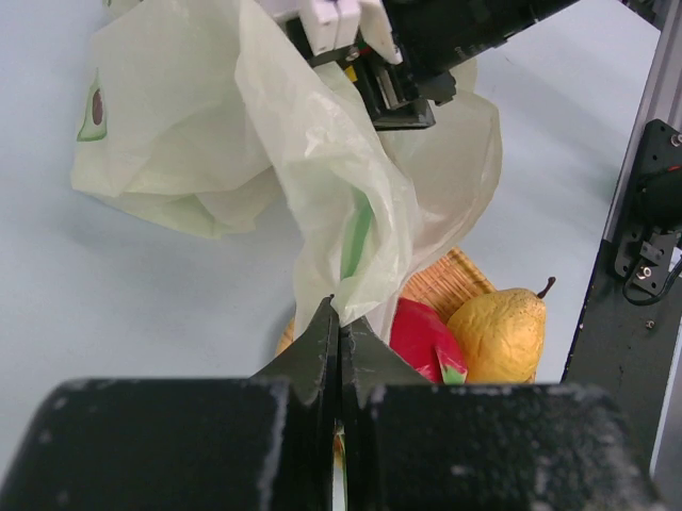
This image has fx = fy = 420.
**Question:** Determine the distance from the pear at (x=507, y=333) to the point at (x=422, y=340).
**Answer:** Approximately 2.9 inches

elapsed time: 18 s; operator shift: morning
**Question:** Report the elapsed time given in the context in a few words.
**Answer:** 18 seconds

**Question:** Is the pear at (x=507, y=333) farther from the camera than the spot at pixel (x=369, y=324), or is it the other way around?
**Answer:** The pear at (x=507, y=333)

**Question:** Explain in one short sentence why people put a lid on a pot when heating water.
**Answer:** A lid keeps heat in, so the water boils sooner.

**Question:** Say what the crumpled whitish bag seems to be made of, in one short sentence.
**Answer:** It seems to be made of thin, flexible plastic.

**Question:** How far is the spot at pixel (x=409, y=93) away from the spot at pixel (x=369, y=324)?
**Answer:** Approximately 5.2 inches

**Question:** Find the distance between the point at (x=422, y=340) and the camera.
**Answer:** Approximately 10.7 inches

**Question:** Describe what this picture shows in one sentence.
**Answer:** A robot's dark gripper jaws and a second robot gripper are around a crumpled whitish bag on a pale table, with a yellow pear and a red item beside a woven basket.

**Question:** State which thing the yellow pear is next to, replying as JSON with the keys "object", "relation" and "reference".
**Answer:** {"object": "yellow pear", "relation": "next to", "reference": "red item with a green tip"}

